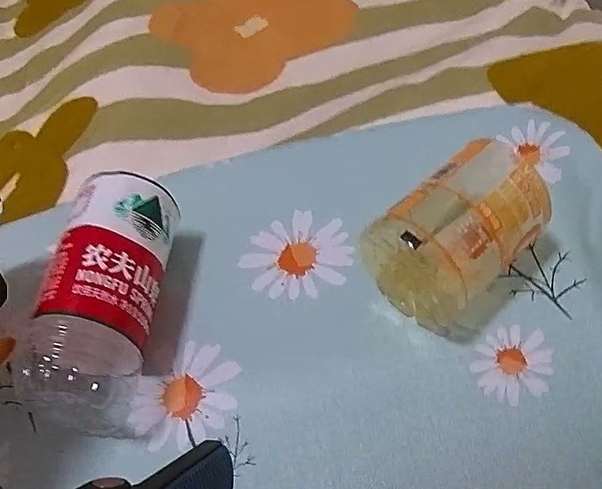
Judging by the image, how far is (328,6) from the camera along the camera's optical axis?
0.785 metres

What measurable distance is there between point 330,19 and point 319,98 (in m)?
0.173

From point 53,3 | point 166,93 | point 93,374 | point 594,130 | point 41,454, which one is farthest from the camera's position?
point 53,3

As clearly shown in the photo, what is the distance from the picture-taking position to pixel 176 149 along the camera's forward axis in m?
0.635

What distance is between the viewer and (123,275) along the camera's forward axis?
269 mm

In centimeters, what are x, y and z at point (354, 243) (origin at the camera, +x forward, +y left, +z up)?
(31.7, -2.9, 0.1)

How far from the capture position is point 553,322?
0.879 ft

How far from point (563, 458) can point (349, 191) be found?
0.623ft

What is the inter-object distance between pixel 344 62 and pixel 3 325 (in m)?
0.517

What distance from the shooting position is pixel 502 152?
26.6cm

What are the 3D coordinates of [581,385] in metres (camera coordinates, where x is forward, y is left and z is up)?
(0.245, -0.130, -0.065)

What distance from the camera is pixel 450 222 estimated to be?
24.5 centimetres

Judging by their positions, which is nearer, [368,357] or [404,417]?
[404,417]

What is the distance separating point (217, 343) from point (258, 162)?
0.126 meters

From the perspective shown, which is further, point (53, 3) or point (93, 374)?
point (53, 3)

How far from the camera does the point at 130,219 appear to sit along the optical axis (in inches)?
11.23

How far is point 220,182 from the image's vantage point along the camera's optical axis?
1.194ft
